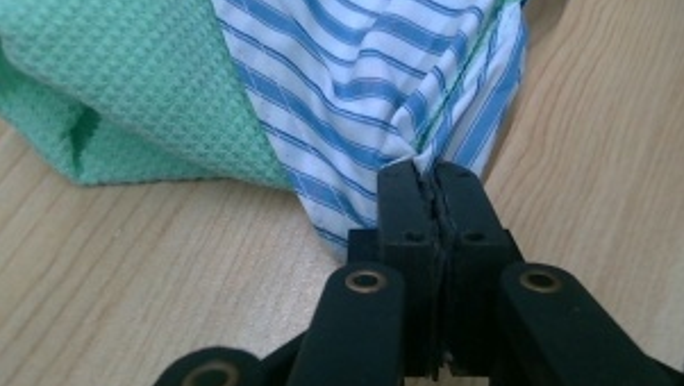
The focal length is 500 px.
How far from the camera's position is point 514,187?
0.119m

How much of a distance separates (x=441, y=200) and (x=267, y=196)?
52 millimetres

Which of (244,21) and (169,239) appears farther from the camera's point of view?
(169,239)

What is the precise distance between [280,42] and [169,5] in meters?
0.030

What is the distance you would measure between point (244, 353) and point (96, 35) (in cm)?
7.8

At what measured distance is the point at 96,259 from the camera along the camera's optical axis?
0.398 ft

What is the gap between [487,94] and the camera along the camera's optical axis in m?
0.100

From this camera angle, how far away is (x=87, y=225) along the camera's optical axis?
12.4 cm

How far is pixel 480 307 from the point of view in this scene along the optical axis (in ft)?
0.247

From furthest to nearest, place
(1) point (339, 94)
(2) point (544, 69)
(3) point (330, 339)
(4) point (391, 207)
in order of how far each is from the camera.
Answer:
(2) point (544, 69)
(1) point (339, 94)
(4) point (391, 207)
(3) point (330, 339)

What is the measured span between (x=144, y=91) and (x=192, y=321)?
2.06 inches

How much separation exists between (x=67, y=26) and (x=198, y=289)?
6.3cm

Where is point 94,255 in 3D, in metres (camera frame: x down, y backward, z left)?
(0.015, -0.122, 0.059)

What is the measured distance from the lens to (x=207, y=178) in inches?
4.96

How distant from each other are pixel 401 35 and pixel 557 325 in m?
0.071

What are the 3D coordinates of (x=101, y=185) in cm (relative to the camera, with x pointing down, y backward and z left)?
(-0.2, -12.8, 6.1)

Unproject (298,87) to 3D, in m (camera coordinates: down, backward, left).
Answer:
(-0.021, -0.100, 0.009)

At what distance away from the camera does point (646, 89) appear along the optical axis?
125 millimetres

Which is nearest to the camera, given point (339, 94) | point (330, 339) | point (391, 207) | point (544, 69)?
point (330, 339)

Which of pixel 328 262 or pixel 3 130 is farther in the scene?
pixel 3 130

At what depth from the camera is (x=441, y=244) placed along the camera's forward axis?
0.273 feet

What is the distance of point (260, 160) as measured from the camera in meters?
0.104

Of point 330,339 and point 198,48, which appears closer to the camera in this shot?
point 330,339
